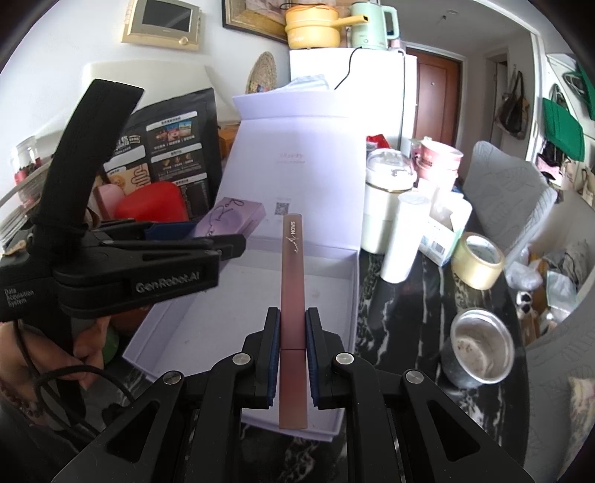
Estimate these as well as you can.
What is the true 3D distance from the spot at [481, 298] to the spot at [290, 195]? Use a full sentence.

Taking depth into account, the spot at [481, 298] and the spot at [290, 195] are 13.9 in apart.

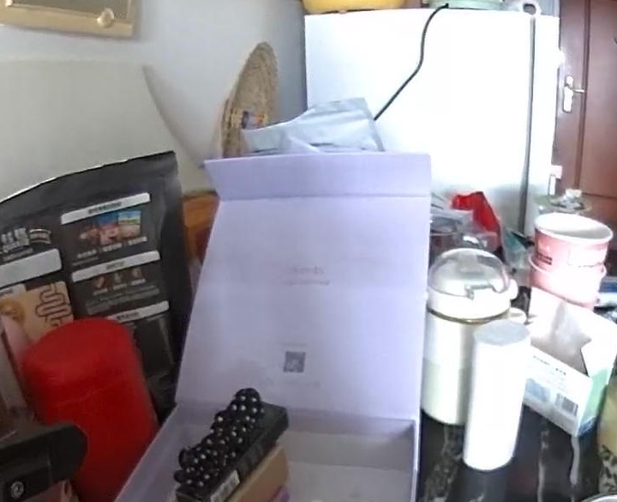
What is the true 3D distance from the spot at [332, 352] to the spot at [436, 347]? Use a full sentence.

Taking depth into account, the spot at [332, 352] and the spot at [436, 347] are 3.7 in apart.

